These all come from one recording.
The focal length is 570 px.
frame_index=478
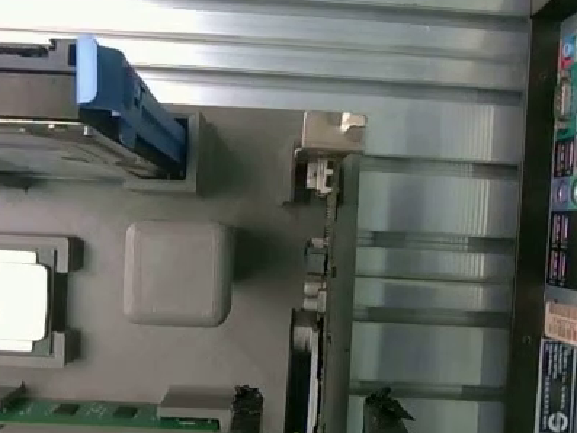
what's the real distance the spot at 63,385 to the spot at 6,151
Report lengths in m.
0.146
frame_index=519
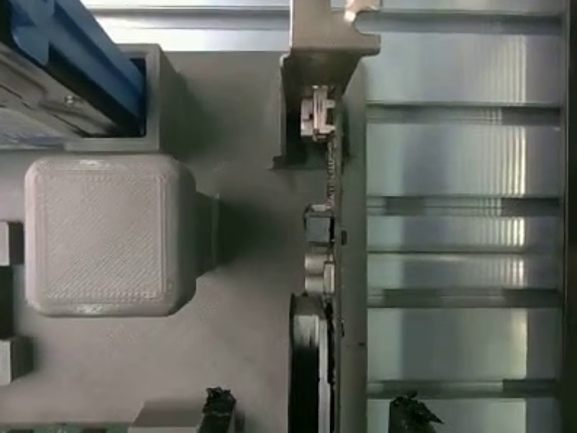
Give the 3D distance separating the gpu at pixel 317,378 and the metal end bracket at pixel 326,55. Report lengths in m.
0.090
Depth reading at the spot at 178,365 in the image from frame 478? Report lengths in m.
0.292
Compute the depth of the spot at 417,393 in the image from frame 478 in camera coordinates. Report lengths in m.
0.301
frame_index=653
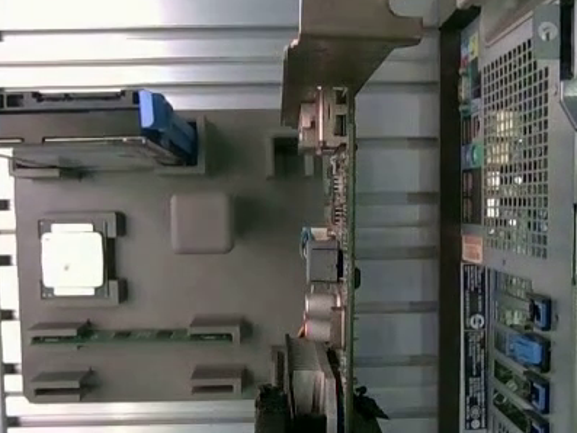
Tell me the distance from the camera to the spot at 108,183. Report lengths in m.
0.402
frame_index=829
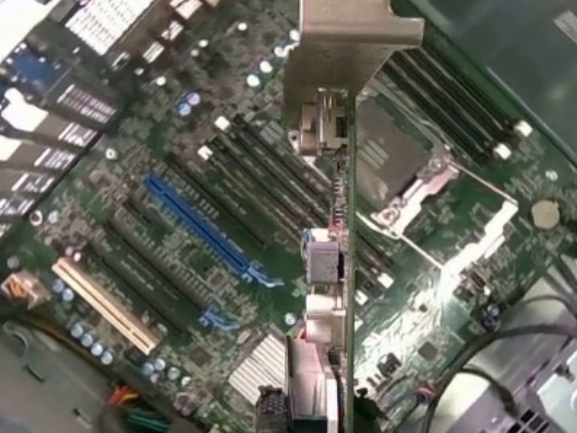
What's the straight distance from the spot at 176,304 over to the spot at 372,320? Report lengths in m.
0.135
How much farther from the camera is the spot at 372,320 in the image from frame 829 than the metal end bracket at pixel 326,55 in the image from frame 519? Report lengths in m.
0.266
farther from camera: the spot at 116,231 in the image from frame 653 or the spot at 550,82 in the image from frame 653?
spot at 116,231 in the image from frame 653
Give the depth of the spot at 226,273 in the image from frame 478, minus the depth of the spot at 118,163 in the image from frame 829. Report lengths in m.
-0.230
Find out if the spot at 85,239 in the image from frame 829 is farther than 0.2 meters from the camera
Yes
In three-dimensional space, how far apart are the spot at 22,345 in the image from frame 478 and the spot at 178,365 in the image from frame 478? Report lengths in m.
0.076
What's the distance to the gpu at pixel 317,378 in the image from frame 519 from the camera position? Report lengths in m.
0.163
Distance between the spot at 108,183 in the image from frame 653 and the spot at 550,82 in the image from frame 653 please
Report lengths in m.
0.285
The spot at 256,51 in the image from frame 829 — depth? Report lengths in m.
0.387
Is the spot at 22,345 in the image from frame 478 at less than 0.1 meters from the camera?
No
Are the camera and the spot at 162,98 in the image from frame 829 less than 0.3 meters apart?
No
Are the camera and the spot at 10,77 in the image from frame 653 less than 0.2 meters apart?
No
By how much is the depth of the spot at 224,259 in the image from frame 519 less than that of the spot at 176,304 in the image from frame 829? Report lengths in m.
0.150
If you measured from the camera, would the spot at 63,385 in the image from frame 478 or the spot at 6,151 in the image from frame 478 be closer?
spot at 6,151 in the image from frame 478
